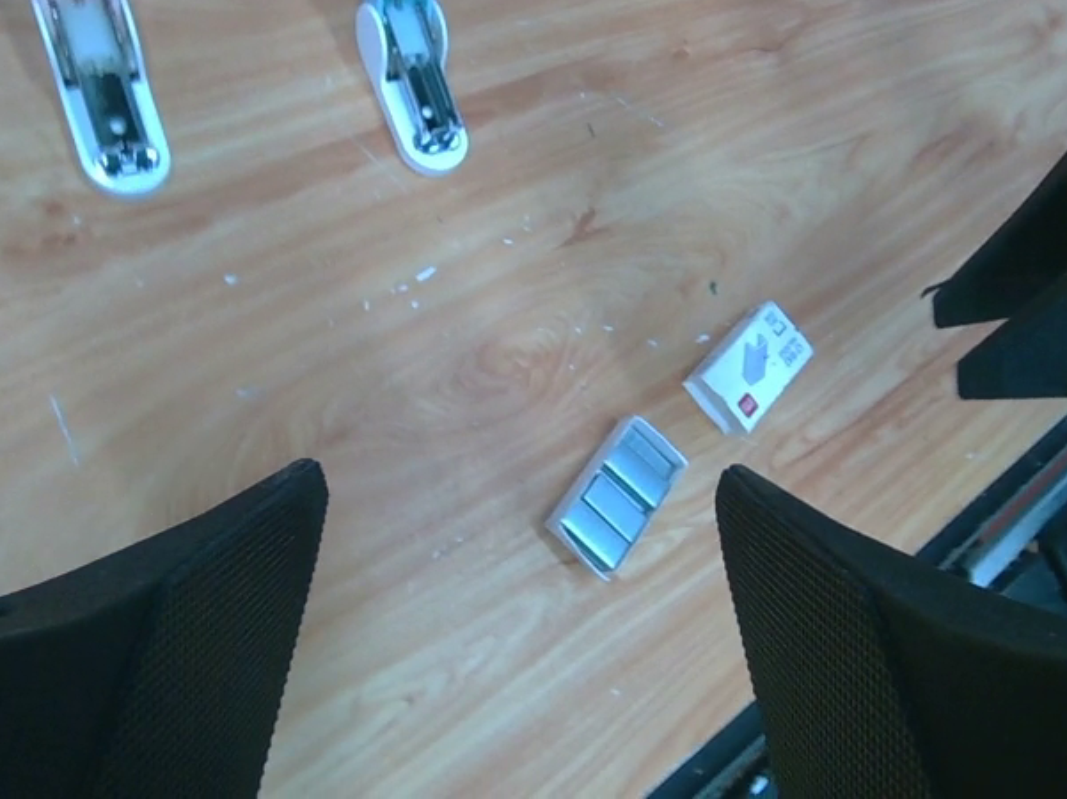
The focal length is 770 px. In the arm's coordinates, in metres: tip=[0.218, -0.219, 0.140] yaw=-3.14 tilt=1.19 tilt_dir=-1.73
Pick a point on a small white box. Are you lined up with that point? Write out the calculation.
Small white box: pixel (741, 380)
Going straight down, the gripper lands at: (383, 530)
Error right in the image: about 0.141 m
Error up in the image: about 0.067 m
Image right, in the arm's axes = (cos(yaw), sin(yaw)) = (cos(-3.14), sin(-3.14)) = (-1.000, -0.002)
Image up, in the arm's axes = (-sin(yaw), cos(yaw)) = (0.002, -1.000)
Move = error right * image right + error up * image up = 0.141 * (-1.000, -0.002) + 0.067 * (0.002, -1.000) = (-0.141, -0.067) m
Goal = tip + move = (0.218, -0.219) + (-0.141, -0.067) = (0.077, -0.286) m
Distance to move = sqrt((-0.141)^2 + (-0.067)^2) = 0.156 m
Lined up (within 0.02 m)? 0.156 >= 0.02, so no
